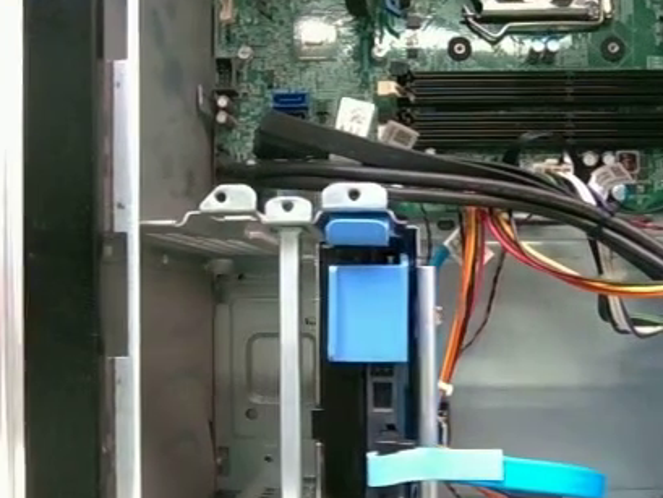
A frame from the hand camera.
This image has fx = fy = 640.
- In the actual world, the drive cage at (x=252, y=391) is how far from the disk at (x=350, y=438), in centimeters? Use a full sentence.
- The disk at (x=350, y=438) lies at a distance from the drive cage at (x=252, y=391) of about 16.0 cm.
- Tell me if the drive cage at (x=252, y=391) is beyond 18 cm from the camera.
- Yes
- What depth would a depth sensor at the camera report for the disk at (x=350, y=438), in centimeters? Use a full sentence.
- The estimated depth of the disk at (x=350, y=438) from the camera is 17.3 cm.
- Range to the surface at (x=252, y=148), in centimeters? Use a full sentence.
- In camera coordinates, the surface at (x=252, y=148) has a depth of 32.2 cm.
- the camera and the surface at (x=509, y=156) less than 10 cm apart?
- No
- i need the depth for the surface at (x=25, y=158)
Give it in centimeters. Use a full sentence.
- The surface at (x=25, y=158) has a depth from the camera of 16.5 cm.
